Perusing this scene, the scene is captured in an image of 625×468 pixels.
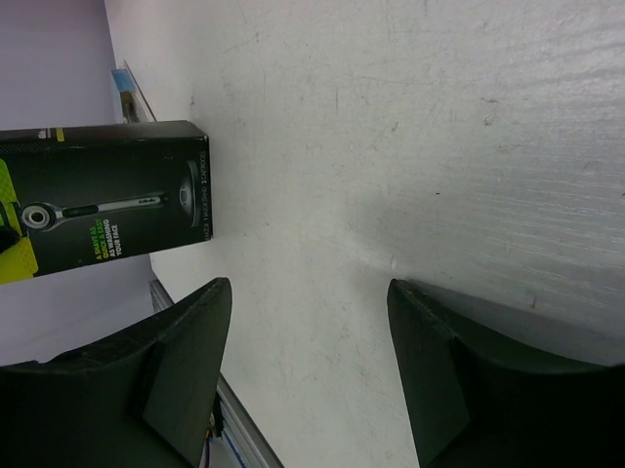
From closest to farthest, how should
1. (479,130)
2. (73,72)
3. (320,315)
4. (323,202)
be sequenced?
(479,130) → (323,202) → (320,315) → (73,72)

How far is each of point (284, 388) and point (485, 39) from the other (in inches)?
9.45

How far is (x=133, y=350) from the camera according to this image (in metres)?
0.08

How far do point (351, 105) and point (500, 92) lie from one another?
2.49 inches

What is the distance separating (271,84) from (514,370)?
0.601 feet

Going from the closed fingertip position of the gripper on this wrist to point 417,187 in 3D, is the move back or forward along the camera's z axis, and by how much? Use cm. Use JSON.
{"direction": "back", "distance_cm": 1.8}

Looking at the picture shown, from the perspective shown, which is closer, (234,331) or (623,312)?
(623,312)

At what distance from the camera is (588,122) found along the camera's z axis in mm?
85

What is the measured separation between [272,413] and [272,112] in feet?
0.74

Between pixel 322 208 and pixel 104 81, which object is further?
pixel 104 81

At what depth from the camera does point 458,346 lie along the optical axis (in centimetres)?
8.0

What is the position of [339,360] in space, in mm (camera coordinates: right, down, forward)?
(15, 66, 197)

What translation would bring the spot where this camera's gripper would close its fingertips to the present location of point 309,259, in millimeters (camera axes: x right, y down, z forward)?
(2, -4, 55)

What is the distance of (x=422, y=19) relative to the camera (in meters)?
0.12

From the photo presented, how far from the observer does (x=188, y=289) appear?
476mm

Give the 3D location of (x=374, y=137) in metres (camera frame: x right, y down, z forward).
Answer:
(0.024, -0.036, 0.144)

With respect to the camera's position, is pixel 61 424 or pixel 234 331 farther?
pixel 234 331

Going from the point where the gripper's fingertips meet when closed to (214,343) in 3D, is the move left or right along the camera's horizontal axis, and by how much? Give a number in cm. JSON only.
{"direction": "left", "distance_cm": 2.8}

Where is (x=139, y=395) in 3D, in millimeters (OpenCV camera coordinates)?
(-33, 31, 73)

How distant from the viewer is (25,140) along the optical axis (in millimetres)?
247

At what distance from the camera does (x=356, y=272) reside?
170 mm

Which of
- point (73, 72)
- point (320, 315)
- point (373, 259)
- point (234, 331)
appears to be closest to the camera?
point (373, 259)

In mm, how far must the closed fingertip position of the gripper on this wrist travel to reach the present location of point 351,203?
40

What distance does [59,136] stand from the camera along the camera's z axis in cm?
26.5

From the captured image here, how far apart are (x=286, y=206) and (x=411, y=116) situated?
10.2 cm

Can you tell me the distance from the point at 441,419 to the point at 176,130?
0.29 m

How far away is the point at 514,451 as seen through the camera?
0.199 feet
